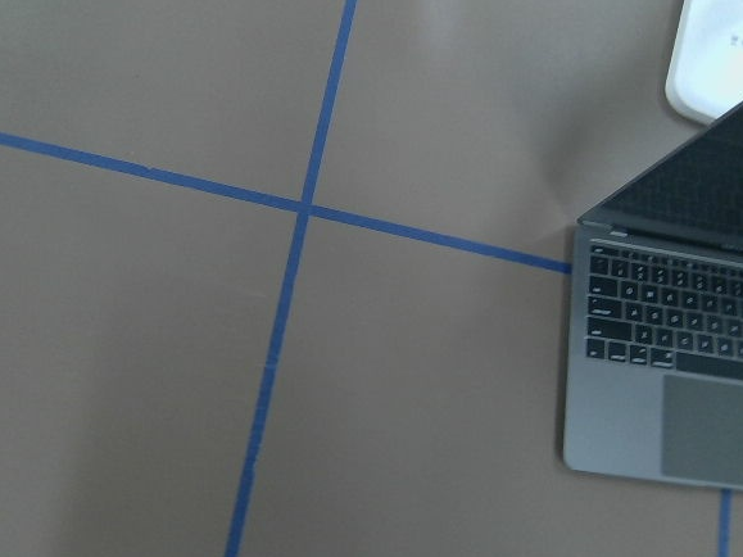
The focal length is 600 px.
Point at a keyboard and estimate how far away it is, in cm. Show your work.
Location: (665, 311)
Endpoints: (667, 367), (681, 259)
Apparent span = sqrt((681 - 667)^2 + (367 - 259)^2) = 109 px
Real span ≈ 10.0 cm
Distance = focal length * real span / apparent span = 600 * 10.0 / 109 = 55.0 cm
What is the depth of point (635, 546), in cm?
49.3
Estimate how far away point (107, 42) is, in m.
0.518
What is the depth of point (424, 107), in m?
0.543
